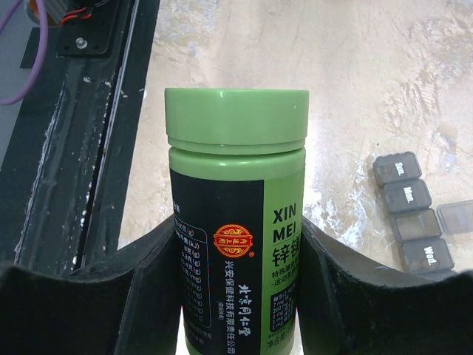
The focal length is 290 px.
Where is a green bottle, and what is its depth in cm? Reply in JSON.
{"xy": [237, 153], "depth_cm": 8.5}
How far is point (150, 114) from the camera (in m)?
0.35
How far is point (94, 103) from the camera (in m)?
0.35
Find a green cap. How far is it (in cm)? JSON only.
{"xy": [214, 121], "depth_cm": 8.3}
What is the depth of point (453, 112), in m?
0.32
